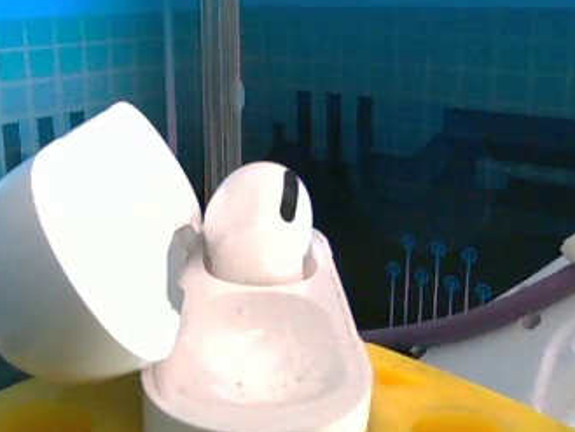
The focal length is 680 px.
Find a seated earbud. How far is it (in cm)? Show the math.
Location: (261, 221)
Edges: (205, 223), (311, 223)
Span in the image = 311 - 205 = 106 px
Actual span ≈ 1.3 cm
Depth = focal length · actual span / span in the image = 680 · 1.3 / 106 = 8.3 cm
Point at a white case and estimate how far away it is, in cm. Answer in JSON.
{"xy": [254, 415], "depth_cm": 5.5}
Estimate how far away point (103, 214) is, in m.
0.066
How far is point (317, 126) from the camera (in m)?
0.858
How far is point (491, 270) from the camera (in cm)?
75.2
